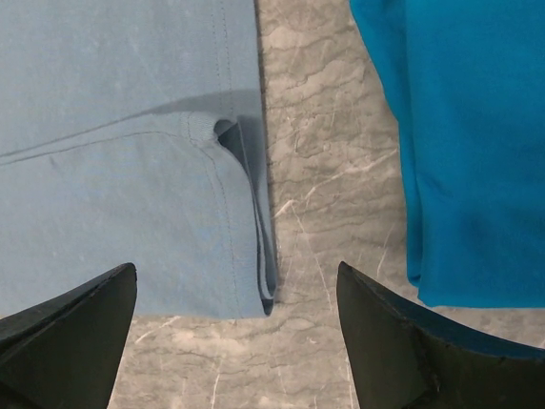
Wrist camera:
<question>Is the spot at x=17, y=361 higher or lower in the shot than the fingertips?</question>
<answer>lower</answer>
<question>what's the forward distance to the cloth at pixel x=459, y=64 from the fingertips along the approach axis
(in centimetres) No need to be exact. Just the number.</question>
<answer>7</answer>
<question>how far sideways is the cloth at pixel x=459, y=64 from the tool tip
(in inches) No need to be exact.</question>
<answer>4 right</answer>
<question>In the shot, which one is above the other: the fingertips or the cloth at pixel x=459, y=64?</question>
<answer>the cloth at pixel x=459, y=64</answer>
